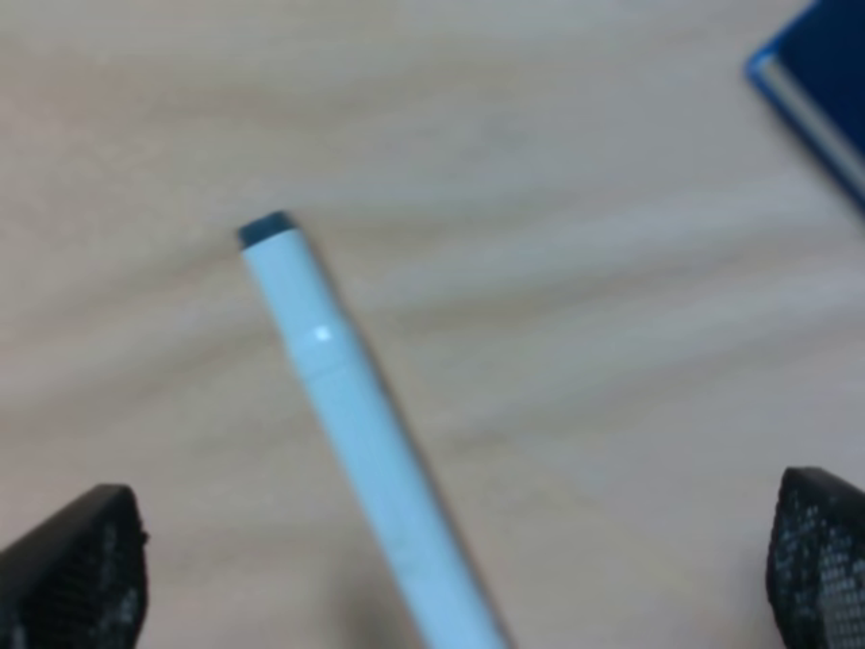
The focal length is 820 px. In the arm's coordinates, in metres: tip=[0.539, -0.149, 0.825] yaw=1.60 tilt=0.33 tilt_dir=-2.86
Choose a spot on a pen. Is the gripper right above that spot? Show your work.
Pen: pixel (434, 573)
Spot straight below the gripper: (461, 424)
Offset right in the picture ≈ -0.006 m
Offset up in the picture ≈ -0.032 m
Picture right, in the arm's axes = (cos(yaw), sin(yaw)) = (cos(1.60), sin(1.60)) = (-0.029, 1.000)
Picture up, in the arm's axes = (-sin(yaw), cos(yaw)) = (-1.000, -0.029)
Move = offset right * picture right + offset up * picture up = -0.006 * (-0.029, 1.000) + (-0.032) * (-1.000, -0.029) = (0.032, -0.005) m
New position = tip + move = (0.539, -0.149) + (0.032, -0.005) = (0.571, -0.154) m
Length of the move = sqrt(0.032^2 + (-0.005)^2) = 0.032 m
Lined up (within 0.02 m)? 0.032 >= 0.02, so no
